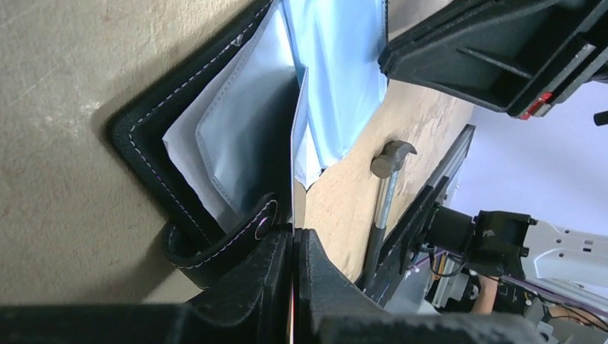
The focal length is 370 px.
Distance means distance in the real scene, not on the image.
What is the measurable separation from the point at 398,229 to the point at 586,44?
33.8cm

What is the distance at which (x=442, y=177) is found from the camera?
2.002ft

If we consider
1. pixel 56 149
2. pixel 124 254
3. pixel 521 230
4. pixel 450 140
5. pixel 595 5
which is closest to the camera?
pixel 56 149

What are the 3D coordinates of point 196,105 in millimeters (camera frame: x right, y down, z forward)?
(-31, -19, 107)

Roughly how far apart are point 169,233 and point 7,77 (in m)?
0.062

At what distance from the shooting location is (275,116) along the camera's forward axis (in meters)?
0.142

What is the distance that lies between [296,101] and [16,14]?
0.305 ft

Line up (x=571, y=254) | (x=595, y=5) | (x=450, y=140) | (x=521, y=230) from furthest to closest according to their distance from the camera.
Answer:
1. (x=450, y=140)
2. (x=521, y=230)
3. (x=571, y=254)
4. (x=595, y=5)

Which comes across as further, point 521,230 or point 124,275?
point 521,230

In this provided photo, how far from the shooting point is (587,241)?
0.444 metres

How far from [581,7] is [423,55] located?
0.078 metres

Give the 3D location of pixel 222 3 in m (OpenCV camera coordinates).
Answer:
(-0.025, -0.051, 0.111)

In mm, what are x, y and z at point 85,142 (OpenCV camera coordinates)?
(-53, -7, 91)

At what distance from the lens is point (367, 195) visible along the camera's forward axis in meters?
0.301

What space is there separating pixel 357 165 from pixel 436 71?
0.088m

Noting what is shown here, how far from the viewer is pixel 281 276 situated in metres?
0.102

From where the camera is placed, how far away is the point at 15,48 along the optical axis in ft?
0.240

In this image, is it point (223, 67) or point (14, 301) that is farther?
point (223, 67)

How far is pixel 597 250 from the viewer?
432 millimetres

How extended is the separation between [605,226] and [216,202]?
822mm

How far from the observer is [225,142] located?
0.123 meters

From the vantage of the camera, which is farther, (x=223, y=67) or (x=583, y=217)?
(x=583, y=217)

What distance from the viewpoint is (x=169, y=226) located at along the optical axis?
0.398 feet
